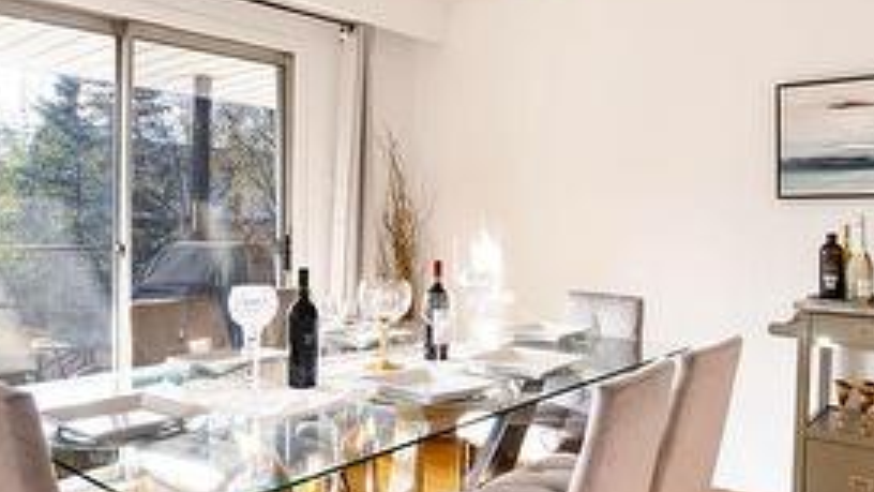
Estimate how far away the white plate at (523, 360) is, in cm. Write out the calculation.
Opposite edges: (466, 358), (578, 364)
Physical size ≈ 33.7 cm
Size in pixels = √((578 − 466)² + (364 − 358)²) = 112 px
Focal length ≈ 780 px
Distance = focal length × physical size ÷ size in pixels = 780 × 33.7 ÷ 112 = 234.7 cm
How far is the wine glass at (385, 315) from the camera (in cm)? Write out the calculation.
Opposite edges: (387, 278), (377, 370)
Physical size ≈ 27.1 cm
Size in pixels = √((387 − 377)² + (370 − 278)²) = 93 px
Distance = focal length × physical size ÷ size in pixels = 780 × 27.1 ÷ 93 = 227.3 cm
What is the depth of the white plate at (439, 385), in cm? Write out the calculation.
Opposite edges: (373, 382), (491, 382)
Physical size ≈ 31.3 cm
Size in pixels = 491 − 373 = 118 px
Distance = focal length × physical size ÷ size in pixels = 780 × 31.3 ÷ 118 = 206.9 cm
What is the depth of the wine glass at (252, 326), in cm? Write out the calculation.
Opposite edges: (252, 284), (252, 387)
Physical size ≈ 26.5 cm
Size in pixels = 387 − 284 = 103 px
Distance = focal length × physical size ÷ size in pixels = 780 × 26.5 ÷ 103 = 200.7 cm
